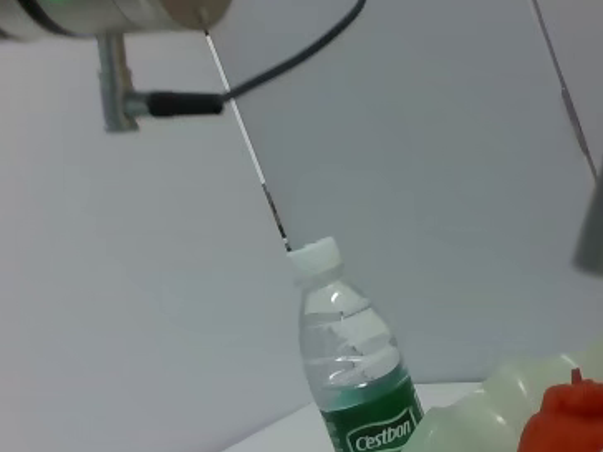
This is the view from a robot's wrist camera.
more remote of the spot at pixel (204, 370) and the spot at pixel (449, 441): The spot at pixel (204, 370).
